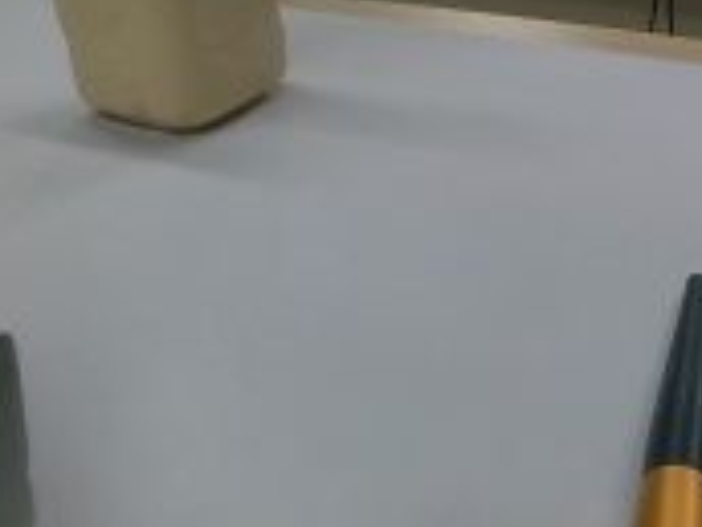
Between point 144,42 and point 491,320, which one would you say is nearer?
point 491,320

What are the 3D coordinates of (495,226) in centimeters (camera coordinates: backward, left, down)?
(-31.1, -5.1, -1.3)

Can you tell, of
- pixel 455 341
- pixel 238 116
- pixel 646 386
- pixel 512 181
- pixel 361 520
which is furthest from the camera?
pixel 238 116

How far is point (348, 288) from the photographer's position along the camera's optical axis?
284 millimetres

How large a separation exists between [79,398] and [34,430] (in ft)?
0.049

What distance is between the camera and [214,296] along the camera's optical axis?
0.935 ft

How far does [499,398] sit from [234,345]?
8.0 cm

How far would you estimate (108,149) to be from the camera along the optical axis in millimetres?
392

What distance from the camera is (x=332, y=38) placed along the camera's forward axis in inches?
19.60

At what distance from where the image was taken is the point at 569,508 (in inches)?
7.84

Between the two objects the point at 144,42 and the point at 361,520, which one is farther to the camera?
the point at 144,42

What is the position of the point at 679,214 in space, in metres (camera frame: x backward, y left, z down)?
(-0.309, -0.115, -0.017)

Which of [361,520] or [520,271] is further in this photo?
[520,271]

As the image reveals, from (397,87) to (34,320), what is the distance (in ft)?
0.711

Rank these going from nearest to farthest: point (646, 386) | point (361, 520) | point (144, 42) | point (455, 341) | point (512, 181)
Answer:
point (361, 520)
point (646, 386)
point (455, 341)
point (512, 181)
point (144, 42)

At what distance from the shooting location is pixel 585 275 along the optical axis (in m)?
0.280

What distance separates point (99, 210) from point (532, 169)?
16.7 cm

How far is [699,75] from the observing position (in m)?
0.414

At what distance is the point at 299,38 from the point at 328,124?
125 millimetres

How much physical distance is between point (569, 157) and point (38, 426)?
8.76 inches

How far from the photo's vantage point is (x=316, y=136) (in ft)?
1.264

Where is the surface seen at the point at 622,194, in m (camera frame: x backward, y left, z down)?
(-0.323, -0.099, -0.025)

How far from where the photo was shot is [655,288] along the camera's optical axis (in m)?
0.271
